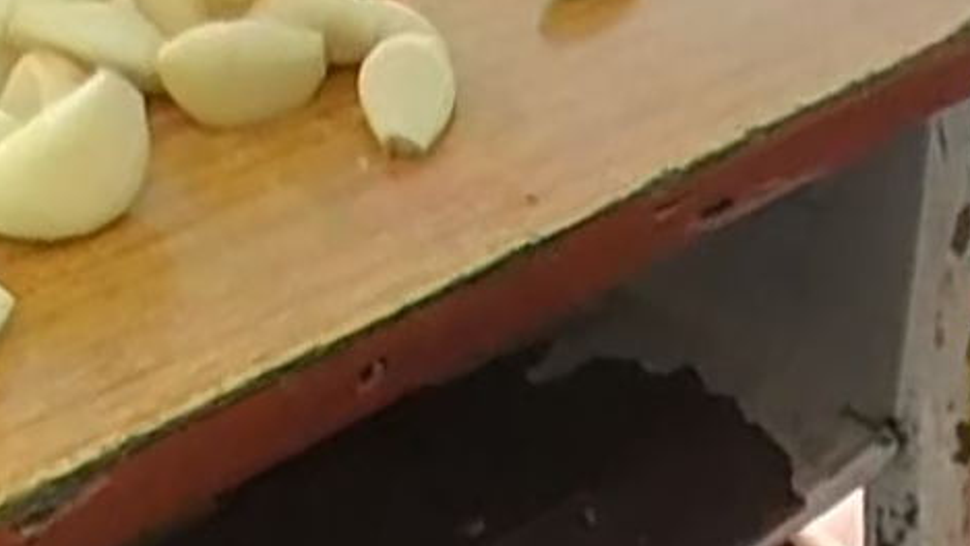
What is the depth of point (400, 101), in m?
0.260
